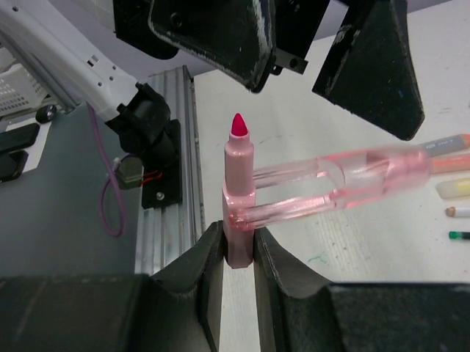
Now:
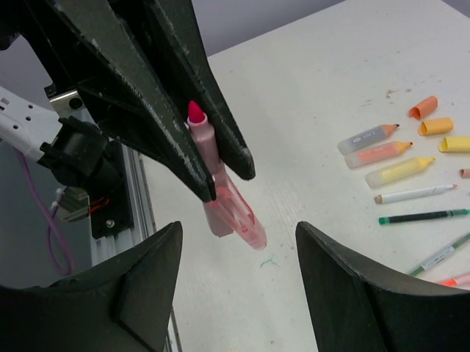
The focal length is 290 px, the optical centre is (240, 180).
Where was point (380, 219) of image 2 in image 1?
[451, 233]
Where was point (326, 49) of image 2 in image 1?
hidden
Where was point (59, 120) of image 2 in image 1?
[136, 85]
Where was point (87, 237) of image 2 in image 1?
[136, 205]
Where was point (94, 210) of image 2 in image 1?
[146, 182]
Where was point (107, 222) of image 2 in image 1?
[157, 194]
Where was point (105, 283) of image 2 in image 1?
on the gripper
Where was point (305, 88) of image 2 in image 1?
hidden
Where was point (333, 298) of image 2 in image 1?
on the gripper
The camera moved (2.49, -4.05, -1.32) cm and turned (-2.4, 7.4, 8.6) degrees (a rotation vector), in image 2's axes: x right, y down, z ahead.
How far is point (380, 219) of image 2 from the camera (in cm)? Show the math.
In image 1: (451, 233)
Lens distortion: small
Without the rotation = (451, 233) rotated by (2.4, -7.4, -8.6) degrees = (402, 190)
Disparity in y = 190 - 219 = -29 px
Pixels from centre = 190 - 180 = 10 px
Depth = (focal length * move down - pixels from centre * move ahead) / disparity = (290 * (-4.05) - 10 * (-1.32)) / (-29) = (-1174.5 - (-13.2)) / (-29) = -1161.3 / (-29) = 40.0 cm
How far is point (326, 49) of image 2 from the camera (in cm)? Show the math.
In image 1: hidden, so can't triangulate
Depth by eye ≈ 59.8 cm
